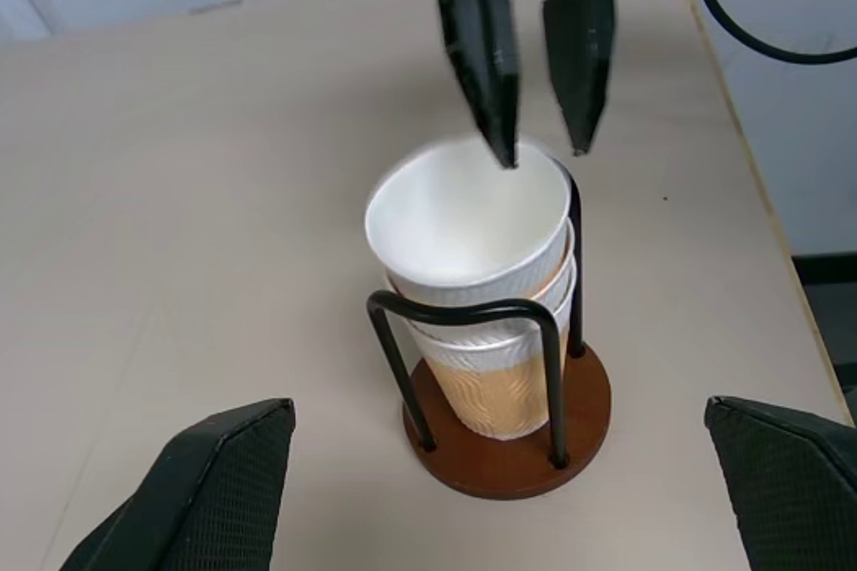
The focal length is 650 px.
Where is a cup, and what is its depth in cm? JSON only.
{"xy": [464, 229], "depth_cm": 25.3}
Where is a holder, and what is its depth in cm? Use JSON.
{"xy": [479, 465], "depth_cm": 29.7}
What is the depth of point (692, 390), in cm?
30.5
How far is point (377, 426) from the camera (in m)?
0.325
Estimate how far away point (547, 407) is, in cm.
28.2
